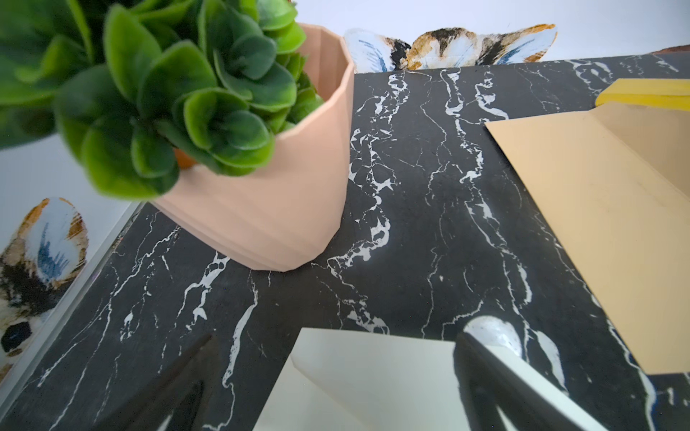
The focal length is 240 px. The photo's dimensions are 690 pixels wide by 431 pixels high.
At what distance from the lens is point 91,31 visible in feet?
0.192

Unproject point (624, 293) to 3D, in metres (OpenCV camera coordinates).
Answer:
(0.184, 0.050, 0.155)

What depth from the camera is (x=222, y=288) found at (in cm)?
18.9

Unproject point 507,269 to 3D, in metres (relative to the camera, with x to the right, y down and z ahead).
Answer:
(0.122, 0.040, 0.173)

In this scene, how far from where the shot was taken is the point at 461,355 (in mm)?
91

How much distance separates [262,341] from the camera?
6.49 inches

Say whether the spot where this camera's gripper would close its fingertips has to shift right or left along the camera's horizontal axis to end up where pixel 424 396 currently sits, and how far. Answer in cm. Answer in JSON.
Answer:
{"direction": "right", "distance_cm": 4.9}

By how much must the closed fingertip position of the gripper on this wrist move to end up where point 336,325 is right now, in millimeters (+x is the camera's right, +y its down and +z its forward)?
(-1, 24, 70)

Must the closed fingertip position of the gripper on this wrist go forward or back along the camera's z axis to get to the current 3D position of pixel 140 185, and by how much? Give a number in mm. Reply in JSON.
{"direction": "back", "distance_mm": 30}

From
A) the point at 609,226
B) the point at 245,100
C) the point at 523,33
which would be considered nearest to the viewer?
the point at 245,100

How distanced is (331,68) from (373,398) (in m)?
0.185

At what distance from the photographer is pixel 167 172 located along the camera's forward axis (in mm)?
69

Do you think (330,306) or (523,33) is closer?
(330,306)

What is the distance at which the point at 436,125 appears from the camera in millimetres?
271

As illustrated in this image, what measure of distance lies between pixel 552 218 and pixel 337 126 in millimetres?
190

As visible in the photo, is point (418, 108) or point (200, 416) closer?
point (200, 416)

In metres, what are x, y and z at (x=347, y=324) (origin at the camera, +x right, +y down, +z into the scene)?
(0.007, 0.073, 0.165)

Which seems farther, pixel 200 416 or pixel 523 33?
pixel 523 33

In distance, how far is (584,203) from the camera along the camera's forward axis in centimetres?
19.4

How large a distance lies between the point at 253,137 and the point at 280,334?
134mm

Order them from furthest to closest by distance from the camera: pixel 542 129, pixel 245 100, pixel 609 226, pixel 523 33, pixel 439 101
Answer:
pixel 523 33
pixel 439 101
pixel 542 129
pixel 609 226
pixel 245 100

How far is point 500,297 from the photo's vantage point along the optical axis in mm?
163

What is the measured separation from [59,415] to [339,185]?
22.6 cm

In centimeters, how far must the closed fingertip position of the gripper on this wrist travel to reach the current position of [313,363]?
6.9

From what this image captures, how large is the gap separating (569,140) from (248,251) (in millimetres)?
304

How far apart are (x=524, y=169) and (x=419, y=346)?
7.06 inches

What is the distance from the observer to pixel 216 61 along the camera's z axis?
6.8 centimetres
